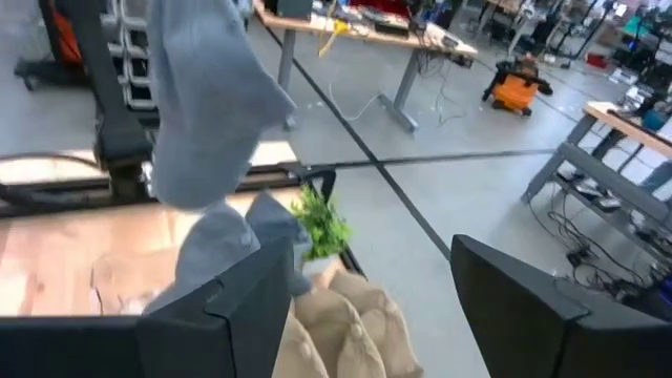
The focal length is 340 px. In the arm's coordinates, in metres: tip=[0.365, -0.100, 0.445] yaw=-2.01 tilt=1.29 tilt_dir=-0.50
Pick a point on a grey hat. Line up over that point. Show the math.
Grey hat: at (205, 105)
Going straight down, the gripper lands: below the image
Error right in the image ≈ -0.101 m
Error up in the image ≈ 0.160 m
Image right, in the arm's axes = (cos(yaw), sin(yaw)) = (cos(-2.01), sin(-2.01)) = (-0.425, -0.905)
Image up, in the arm's axes = (-sin(yaw), cos(yaw)) = (0.905, -0.425)
Move = error right × image right + error up × image up = -0.101 × (-0.425, -0.905) + 0.160 × (0.905, -0.425) = (0.188, 0.023) m
Target = tip + move = (0.365, -0.100) + (0.188, 0.023) = (0.553, -0.077) m
Length of the move = √(0.188² + 0.023²) = 0.189 m
Lined up before the move (within 0.02 m)? 0.189 ≥ 0.02, so no
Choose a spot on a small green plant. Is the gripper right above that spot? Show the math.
Small green plant: at (319, 227)
Going straight down, the gripper lands: below the image
Error right in the image ≈ 0.026 m
Error up in the image ≈ 0.330 m
Image right, in the arm's axes = (cos(yaw), sin(yaw)) = (cos(-2.01), sin(-2.01)) = (-0.425, -0.905)
Image up, in the arm's axes = (-sin(yaw), cos(yaw)) = (0.905, -0.425)
Move = error right × image right + error up × image up = 0.026 × (-0.425, -0.905) + 0.330 × (0.905, -0.425) = (0.288, -0.164) m
Target = tip + move = (0.365, -0.100) + (0.288, -0.164) = (0.653, -0.264) m
Length of the move = √(0.288² + (-0.164)²) = 0.331 m
Lined up (within 0.02 m)? 0.331 ≥ 0.02, so no
